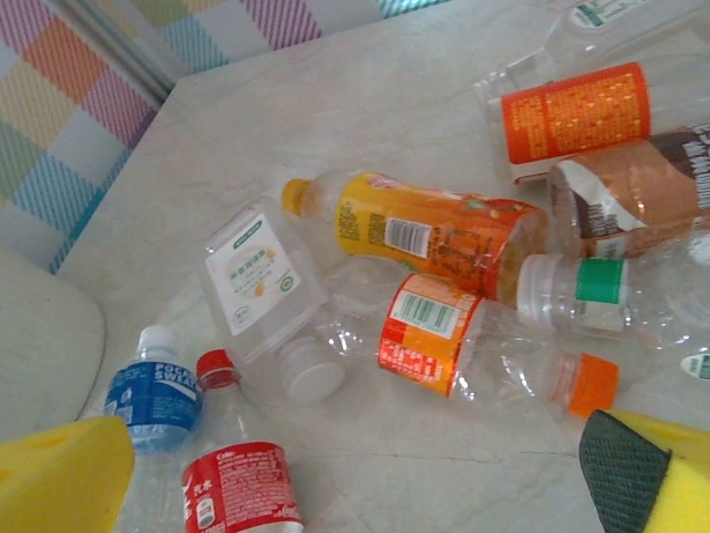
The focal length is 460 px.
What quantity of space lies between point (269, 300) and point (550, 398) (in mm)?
179

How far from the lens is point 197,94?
2.176 feet

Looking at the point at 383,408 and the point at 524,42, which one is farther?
the point at 524,42

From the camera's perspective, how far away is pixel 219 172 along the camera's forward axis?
0.519 meters

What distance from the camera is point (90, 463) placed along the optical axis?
0.261ft

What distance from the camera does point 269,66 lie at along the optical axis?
1.962ft

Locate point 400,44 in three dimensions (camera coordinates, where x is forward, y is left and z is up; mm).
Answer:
(478, -47, 234)

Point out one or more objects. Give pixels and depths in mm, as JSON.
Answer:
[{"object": "red bottle", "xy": [239, 496], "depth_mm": 236}, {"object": "yellow bottle", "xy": [435, 236], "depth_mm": 258}, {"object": "blue bottle", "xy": [152, 391], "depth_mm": 310}]

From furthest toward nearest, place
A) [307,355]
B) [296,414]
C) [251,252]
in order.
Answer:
1. [251,252]
2. [296,414]
3. [307,355]

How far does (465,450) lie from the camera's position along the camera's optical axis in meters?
0.249

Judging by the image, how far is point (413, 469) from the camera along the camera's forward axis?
0.841ft

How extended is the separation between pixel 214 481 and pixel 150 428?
8.5 centimetres

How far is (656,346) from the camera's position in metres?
0.202

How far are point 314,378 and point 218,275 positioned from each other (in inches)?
4.63

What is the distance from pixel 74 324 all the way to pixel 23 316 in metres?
0.051

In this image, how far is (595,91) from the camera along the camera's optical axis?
0.840ft

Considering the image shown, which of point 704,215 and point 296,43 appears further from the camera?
point 296,43

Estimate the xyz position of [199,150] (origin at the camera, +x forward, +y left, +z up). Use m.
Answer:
(0.570, 0.197, 0.146)
